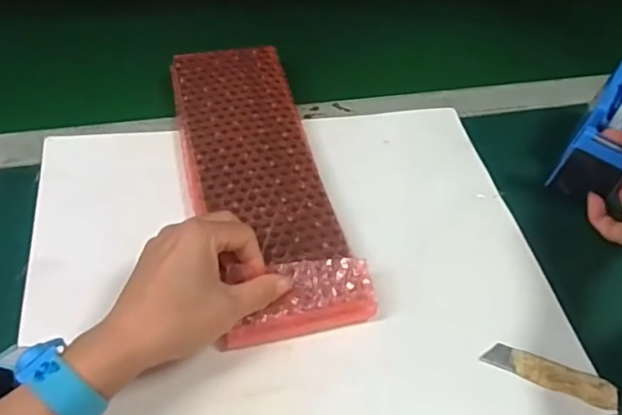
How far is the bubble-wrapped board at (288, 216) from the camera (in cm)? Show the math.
Edges: (239, 48), (301, 336)
Actual span across the view ≈ 24.5 cm
Span in the image = sqrt((301 - 239)^2 + (336 - 48)^2) = 295 px
Focal length ≈ 560 px
Depth = focal length * actual span / span in the image = 560 * 24.5 / 295 = 46.5 cm
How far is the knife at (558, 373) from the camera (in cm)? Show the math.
Edges: (486, 351), (618, 399)
Actual span across the view ≈ 9.7 cm
Span in the image = sqrt((618 - 486)^2 + (399 - 351)^2) = 140 px
Depth = focal length * actual span / span in the image = 560 * 9.7 / 140 = 38.8 cm
